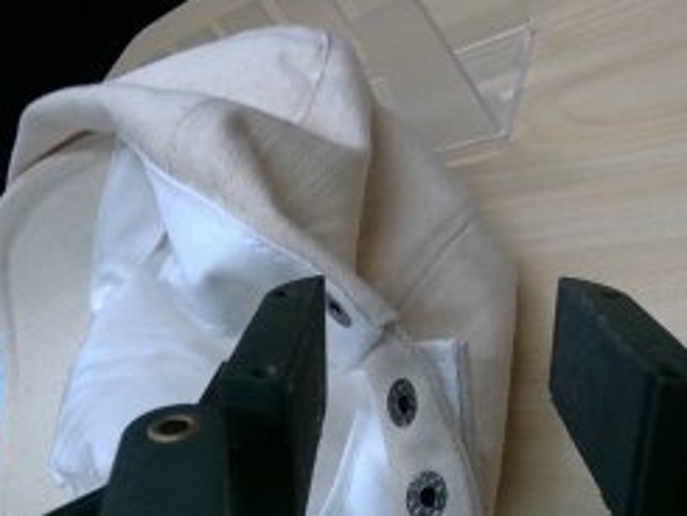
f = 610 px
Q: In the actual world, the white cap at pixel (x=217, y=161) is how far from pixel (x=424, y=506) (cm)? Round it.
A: 9 centimeters.
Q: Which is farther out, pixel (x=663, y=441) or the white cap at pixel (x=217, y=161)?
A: The white cap at pixel (x=217, y=161).
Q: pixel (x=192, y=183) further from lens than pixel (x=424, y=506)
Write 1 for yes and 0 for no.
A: 1
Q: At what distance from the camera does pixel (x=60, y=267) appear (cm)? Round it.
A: 27 centimeters.
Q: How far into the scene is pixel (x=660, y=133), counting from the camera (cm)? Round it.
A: 19 centimeters.
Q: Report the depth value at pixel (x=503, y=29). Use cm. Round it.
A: 27 centimeters.
